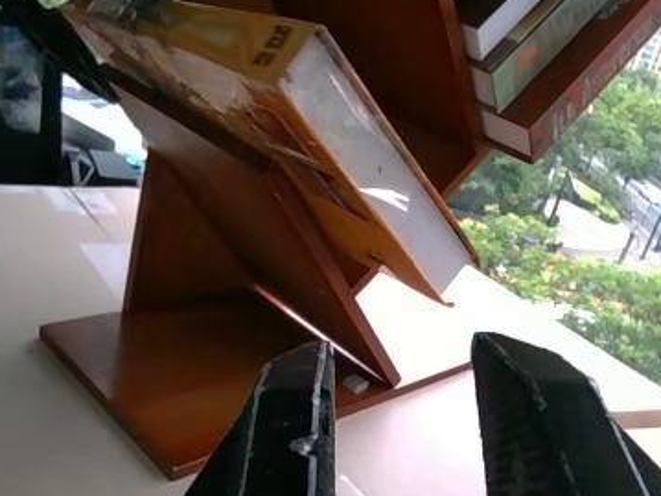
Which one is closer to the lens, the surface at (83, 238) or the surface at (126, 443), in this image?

The surface at (126, 443), it seems.

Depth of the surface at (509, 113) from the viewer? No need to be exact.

Depth: 16 inches.

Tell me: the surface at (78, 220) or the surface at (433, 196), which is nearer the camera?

The surface at (433, 196) is nearer.

